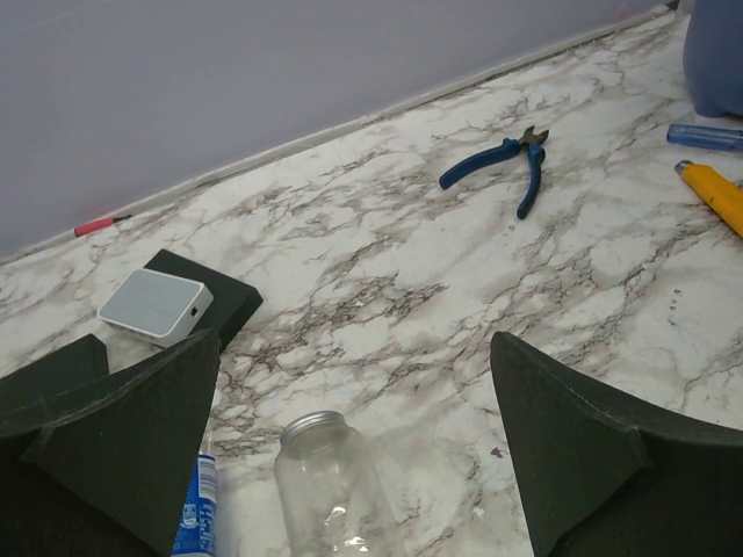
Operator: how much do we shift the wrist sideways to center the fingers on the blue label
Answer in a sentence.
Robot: The sideways correction needed to align the end effector with the blue label is 4.7 inches left.
